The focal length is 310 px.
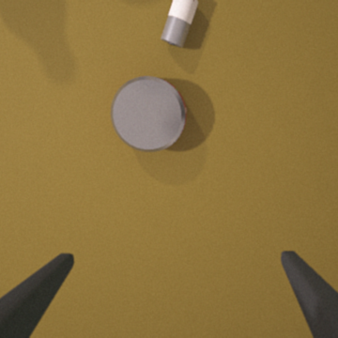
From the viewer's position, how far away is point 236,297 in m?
0.435

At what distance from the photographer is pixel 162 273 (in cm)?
43.9

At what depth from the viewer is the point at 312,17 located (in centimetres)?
34.0

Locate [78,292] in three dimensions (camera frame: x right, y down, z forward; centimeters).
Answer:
(-12.8, 17.7, 46.2)

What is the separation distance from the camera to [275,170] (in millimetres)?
385

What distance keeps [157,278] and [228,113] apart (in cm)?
24.6

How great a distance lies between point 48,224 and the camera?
0.441 metres

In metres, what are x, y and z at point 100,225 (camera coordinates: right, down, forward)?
(-0.092, 0.076, 0.433)

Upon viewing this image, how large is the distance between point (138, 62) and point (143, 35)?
31mm

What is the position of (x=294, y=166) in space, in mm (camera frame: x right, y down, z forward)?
(157, -3, 381)

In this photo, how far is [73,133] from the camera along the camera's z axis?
40.6 cm

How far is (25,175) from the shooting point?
42.8 centimetres

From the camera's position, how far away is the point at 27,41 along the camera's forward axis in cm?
38.6

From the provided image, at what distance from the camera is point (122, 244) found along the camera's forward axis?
1.429ft
